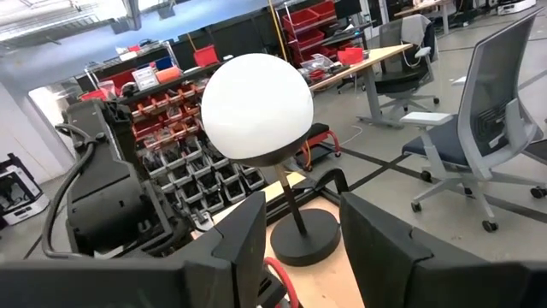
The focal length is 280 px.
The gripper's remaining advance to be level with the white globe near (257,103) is 0.332 m.
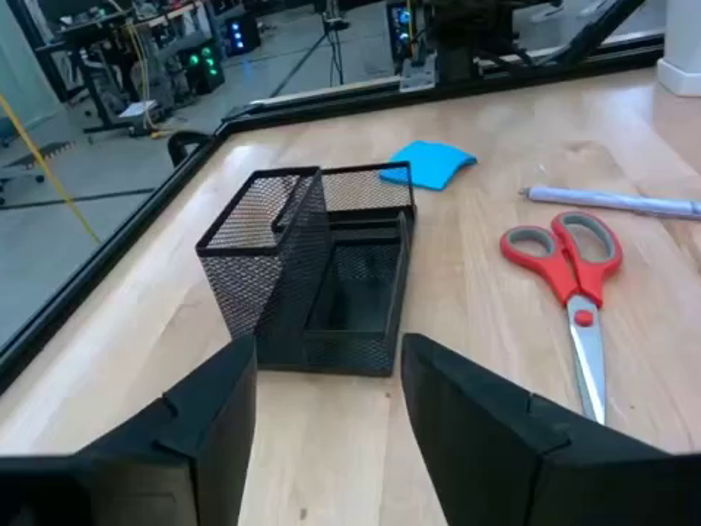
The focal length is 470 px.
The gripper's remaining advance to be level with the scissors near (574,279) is 0.193 m.
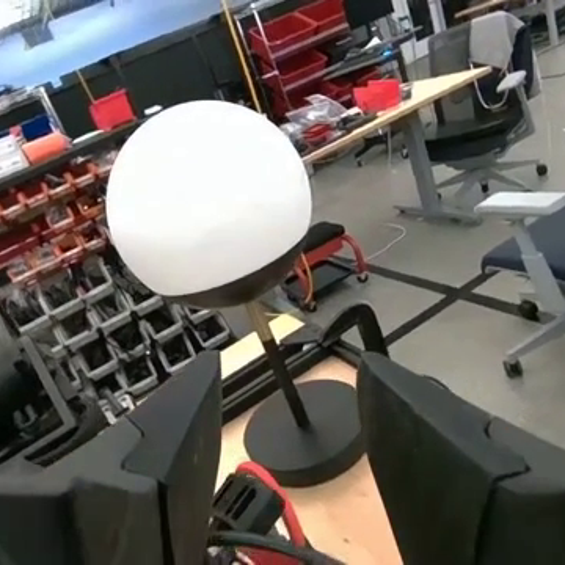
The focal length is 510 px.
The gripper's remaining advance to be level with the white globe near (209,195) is 0.331 m.
